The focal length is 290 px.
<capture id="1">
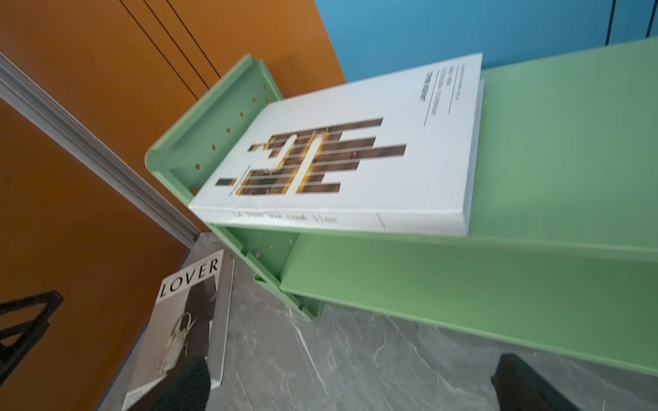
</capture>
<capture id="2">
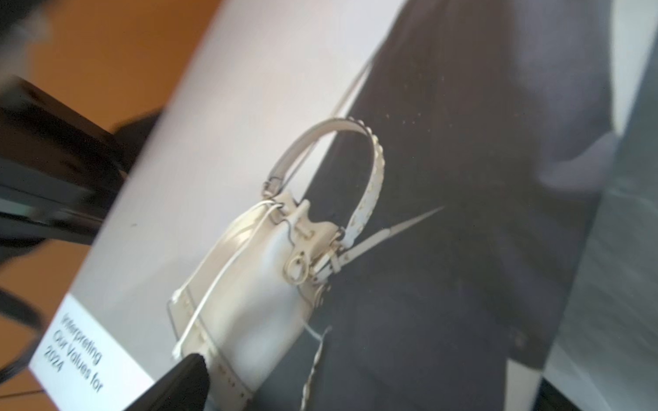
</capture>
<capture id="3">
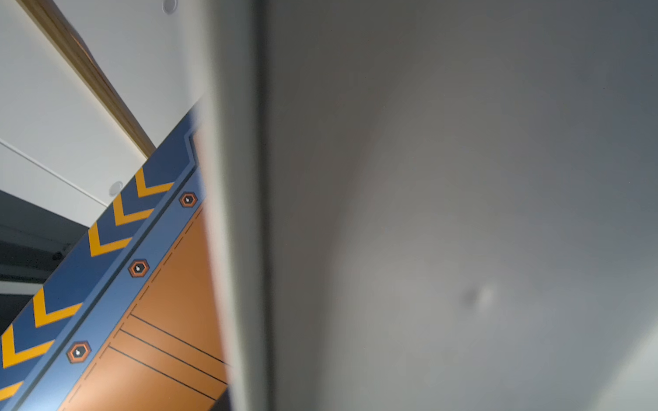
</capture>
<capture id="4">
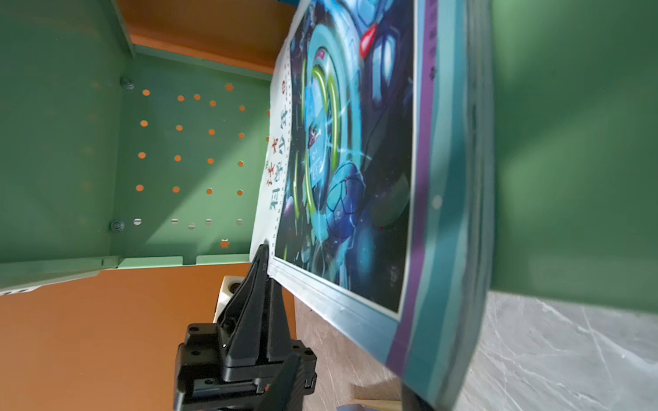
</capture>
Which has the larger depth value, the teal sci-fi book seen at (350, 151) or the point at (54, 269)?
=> point at (54, 269)
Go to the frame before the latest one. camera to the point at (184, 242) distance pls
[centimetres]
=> 82.4
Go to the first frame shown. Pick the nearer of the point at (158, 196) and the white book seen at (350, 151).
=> white book seen at (350, 151)
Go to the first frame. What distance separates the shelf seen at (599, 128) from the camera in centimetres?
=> 18.9
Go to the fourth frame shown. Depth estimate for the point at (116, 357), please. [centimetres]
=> 65.9
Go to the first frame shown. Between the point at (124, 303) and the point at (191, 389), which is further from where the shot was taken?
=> point at (124, 303)
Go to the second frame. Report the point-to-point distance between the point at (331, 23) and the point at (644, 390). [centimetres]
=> 18.3
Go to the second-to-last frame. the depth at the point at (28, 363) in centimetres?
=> 69.6
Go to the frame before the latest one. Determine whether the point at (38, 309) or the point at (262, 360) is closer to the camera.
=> point at (262, 360)
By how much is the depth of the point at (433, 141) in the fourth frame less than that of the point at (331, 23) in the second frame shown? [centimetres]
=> 5.1
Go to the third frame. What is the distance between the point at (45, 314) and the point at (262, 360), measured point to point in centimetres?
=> 93.4
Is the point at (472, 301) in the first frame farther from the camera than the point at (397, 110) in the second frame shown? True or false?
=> true
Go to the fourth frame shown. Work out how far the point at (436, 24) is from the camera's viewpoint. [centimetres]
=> 7.9
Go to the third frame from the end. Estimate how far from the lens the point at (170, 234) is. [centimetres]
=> 14.1
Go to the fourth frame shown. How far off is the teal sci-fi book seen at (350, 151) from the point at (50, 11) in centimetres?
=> 20.1
